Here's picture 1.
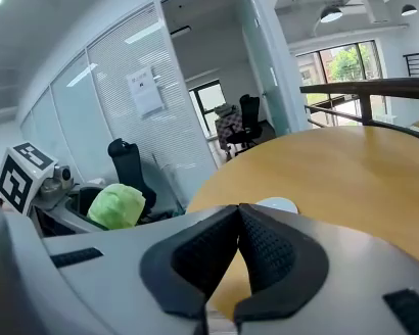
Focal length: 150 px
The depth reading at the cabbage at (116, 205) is 0.2m.
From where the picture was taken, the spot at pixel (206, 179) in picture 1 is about 1.8m away.
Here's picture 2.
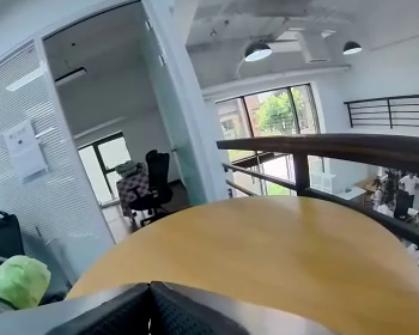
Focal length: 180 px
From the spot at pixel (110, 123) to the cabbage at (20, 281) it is 4.4m.
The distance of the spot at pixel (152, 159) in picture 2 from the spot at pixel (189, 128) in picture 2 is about 1.3m.
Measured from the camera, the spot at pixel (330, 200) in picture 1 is 0.4m away.
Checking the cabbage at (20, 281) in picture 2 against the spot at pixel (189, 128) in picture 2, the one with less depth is the cabbage at (20, 281) in picture 2.
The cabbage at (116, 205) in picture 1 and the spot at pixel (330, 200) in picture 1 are 0.5m apart.
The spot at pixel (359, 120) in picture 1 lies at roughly 0.6m from the camera.
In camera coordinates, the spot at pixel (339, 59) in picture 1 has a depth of 3.1m.
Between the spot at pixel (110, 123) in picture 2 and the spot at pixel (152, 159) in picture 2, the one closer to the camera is the spot at pixel (152, 159) in picture 2.
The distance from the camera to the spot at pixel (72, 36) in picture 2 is 2.2m.
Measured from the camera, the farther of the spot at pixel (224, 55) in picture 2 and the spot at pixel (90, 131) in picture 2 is the spot at pixel (224, 55) in picture 2.
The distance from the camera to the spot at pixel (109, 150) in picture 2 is 4.1m.
